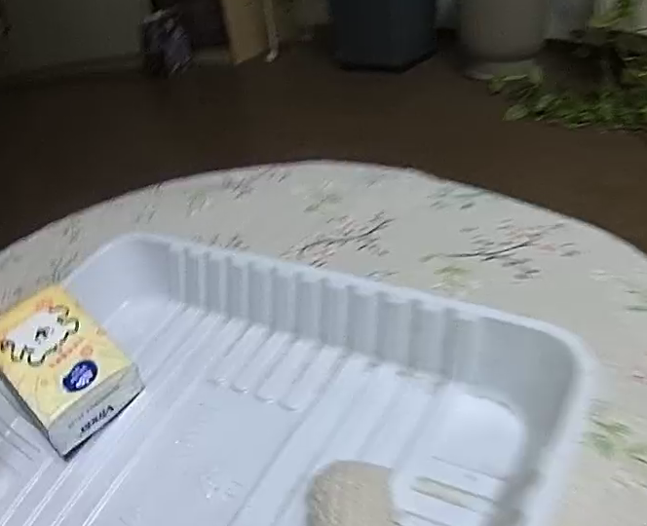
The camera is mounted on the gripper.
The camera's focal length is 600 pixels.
Along the camera's viewing axis, point x=559, y=47 is 1.72 metres out.
The camera's distance to point x=500, y=249 comes out to 0.30 metres.
The depth at point x=303, y=18 is 2.30 metres.
In camera coordinates, point x=635, y=72 has a depth of 1.34 metres.
Looking at point x=37, y=45 and point x=189, y=63, what sits nearer the lens is point x=189, y=63.
The vector from point x=635, y=72 to point x=500, y=249 has a length of 1.34 metres.
